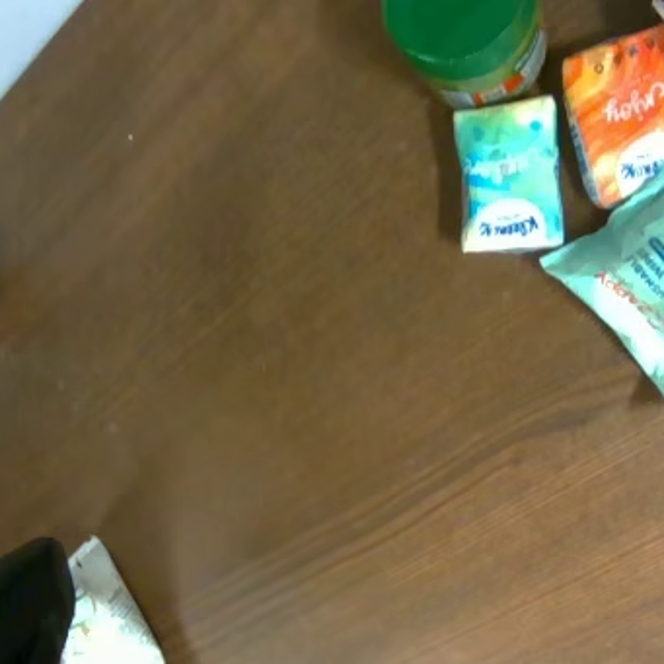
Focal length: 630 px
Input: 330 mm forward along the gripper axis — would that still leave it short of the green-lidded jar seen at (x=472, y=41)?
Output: No.
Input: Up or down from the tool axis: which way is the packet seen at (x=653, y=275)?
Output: down
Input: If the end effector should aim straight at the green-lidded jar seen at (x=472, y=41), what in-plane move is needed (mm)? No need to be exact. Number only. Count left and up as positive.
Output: (-37, +77)
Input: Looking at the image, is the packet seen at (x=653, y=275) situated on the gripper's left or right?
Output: right
